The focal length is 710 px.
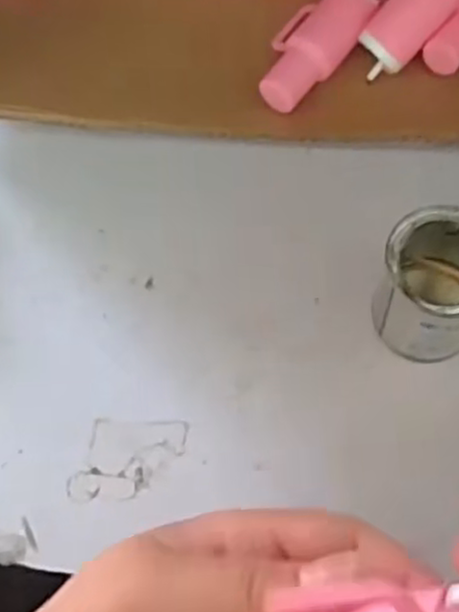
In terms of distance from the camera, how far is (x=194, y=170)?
38.8 cm

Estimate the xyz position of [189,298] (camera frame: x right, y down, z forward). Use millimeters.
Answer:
(-20, -4, 368)

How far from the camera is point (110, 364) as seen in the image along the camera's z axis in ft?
1.169

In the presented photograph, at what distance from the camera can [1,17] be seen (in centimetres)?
42.5

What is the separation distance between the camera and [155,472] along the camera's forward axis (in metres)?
0.331

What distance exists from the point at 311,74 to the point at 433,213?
0.119 m

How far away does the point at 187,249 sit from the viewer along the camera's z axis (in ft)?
1.232

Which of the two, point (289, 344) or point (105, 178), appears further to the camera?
point (105, 178)

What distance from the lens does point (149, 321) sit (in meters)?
0.364

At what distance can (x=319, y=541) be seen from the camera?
0.697ft

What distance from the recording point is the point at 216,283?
0.368m

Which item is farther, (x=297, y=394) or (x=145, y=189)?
(x=145, y=189)

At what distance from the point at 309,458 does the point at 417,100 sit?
0.662ft

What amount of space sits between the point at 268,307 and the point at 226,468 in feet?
0.273

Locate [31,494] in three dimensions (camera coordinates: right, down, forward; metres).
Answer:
(-0.089, 0.086, 0.332)

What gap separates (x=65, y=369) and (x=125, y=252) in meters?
0.068

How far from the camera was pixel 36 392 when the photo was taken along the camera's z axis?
353mm

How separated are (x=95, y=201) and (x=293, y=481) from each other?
180 millimetres

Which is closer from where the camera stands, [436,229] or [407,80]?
[436,229]

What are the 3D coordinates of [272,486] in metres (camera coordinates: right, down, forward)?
(0.020, 0.083, 0.326)

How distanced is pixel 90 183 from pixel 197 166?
58mm
